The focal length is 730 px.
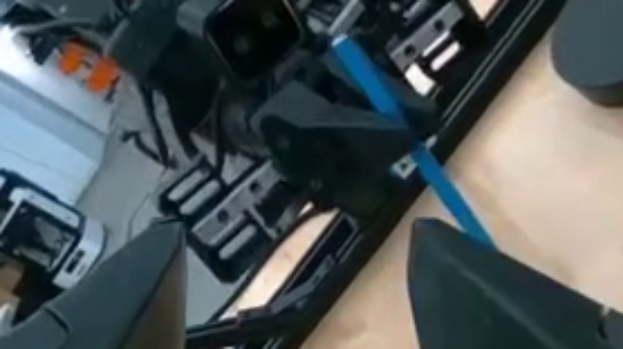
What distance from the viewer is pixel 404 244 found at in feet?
2.136

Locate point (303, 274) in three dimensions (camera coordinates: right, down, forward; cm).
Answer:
(-1.1, 9.7, 72.7)

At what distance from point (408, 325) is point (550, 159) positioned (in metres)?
0.165

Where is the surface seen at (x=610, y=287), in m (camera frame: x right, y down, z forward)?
(0.172, 0.065, 0.450)

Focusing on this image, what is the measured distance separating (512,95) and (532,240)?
0.160 metres

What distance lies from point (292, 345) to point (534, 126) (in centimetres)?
29.9

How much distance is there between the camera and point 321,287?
2.246 feet

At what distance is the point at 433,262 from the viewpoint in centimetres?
9.7

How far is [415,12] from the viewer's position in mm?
367

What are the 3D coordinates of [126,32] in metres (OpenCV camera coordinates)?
(-0.102, -0.078, 0.386)

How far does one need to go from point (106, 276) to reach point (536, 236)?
18.73 inches

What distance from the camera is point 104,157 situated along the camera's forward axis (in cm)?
563.4

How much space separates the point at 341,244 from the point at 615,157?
273 millimetres

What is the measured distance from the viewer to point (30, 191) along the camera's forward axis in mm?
5421

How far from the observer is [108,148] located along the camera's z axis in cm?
565.4

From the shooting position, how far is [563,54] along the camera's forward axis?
1.835 feet

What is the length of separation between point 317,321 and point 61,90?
16.863 feet

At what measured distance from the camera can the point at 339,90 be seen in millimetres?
332

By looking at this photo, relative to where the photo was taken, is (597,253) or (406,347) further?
(406,347)
